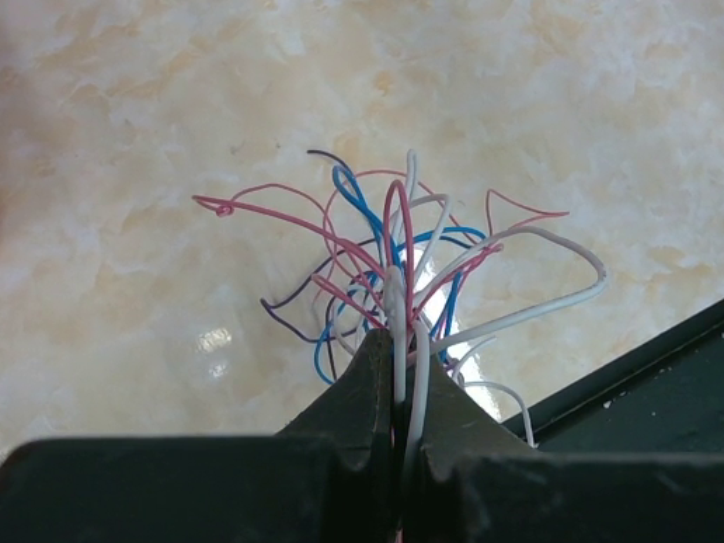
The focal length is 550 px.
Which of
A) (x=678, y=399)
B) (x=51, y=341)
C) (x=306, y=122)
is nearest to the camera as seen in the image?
(x=51, y=341)

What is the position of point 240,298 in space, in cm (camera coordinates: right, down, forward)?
(-6.2, 1.4, 28.7)

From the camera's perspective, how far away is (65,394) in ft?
0.868

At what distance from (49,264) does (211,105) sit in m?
0.113

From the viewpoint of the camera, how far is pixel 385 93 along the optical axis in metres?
0.320

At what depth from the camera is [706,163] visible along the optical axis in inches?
14.29

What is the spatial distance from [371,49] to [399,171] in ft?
0.247

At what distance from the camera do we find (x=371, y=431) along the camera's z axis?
0.081 meters

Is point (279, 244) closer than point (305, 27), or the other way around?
point (279, 244)

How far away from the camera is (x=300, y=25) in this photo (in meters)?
0.315

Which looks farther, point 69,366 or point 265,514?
point 69,366

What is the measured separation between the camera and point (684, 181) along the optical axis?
35.7 cm

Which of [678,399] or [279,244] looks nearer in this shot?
[279,244]

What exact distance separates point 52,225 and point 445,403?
249 mm

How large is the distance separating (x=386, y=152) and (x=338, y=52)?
0.211ft

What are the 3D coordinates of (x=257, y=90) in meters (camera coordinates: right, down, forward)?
(-0.057, -0.099, 0.305)

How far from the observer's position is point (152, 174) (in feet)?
0.942

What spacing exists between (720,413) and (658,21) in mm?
271

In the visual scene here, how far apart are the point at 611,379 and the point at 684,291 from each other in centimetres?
8.2

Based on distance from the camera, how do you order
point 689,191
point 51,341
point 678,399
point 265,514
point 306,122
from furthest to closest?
point 689,191, point 678,399, point 306,122, point 51,341, point 265,514

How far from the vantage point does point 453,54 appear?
1.094 feet

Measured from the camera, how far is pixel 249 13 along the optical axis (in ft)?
1.017

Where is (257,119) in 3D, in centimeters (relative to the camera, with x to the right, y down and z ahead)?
(-5.7, -8.2, 30.2)
